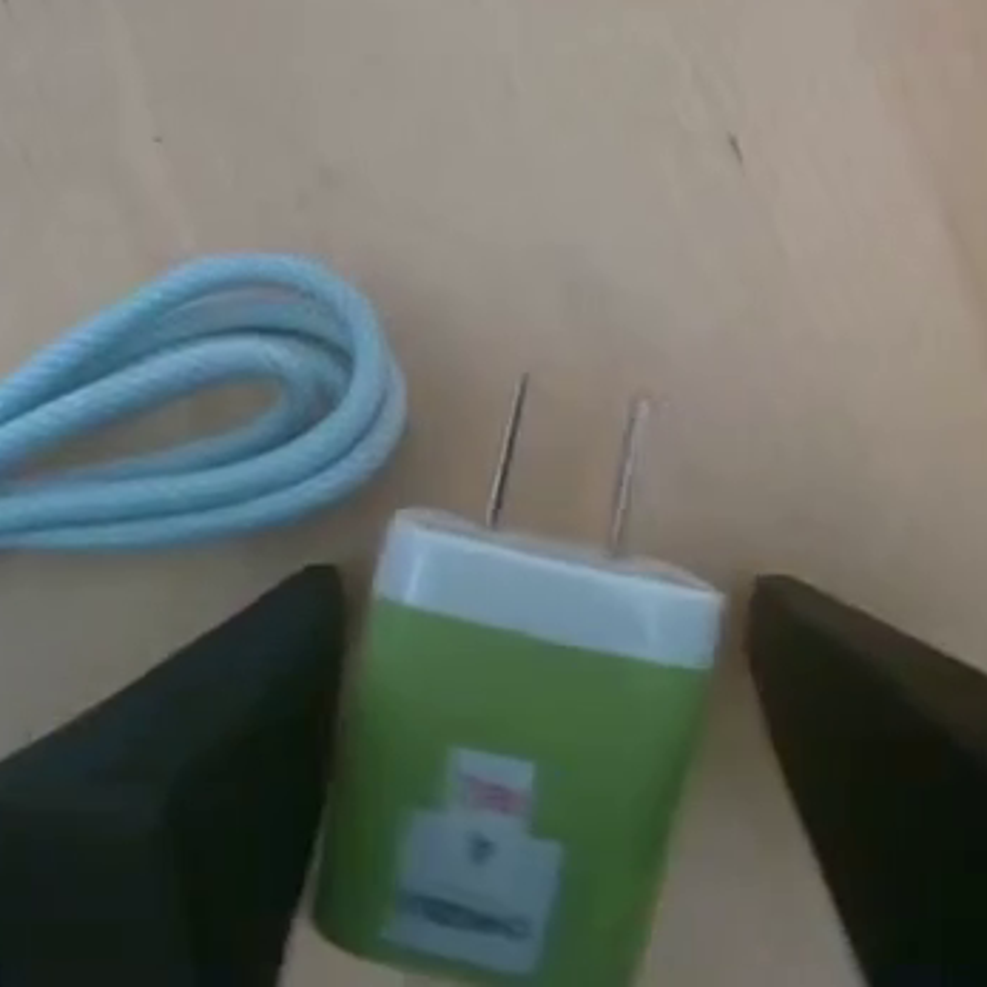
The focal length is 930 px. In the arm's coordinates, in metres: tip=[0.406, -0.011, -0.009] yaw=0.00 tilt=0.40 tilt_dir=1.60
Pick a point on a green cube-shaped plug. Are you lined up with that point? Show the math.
Green cube-shaped plug: at (516, 732)
Spot straight below the gripper: (577, 630)
Gap right in the picture ≈ -0.008 m
Gap up in the picture ≈ -0.007 m
Picture right, in the arm's axes = (cos(yaw), sin(yaw)) = (cos(0.00), sin(0.00)) = (1.000, 0.000)
Picture up, in the arm's axes = (-sin(yaw), cos(yaw)) = (0.000, 1.000)
Move = gap right × picture right + gap up × picture up = -0.008 × (1.000, 0.000) + (-0.007) × (0.000, 1.000) = (-0.008, -0.007) m
New position = tip + move = (0.406, -0.011) + (-0.008, -0.007) = (0.398, -0.018) m
Distance to move = √((-0.008)² + (-0.007)²) = 0.011 m
Lined up (within 0.02 m)? 0.011 < 0.02, so yes
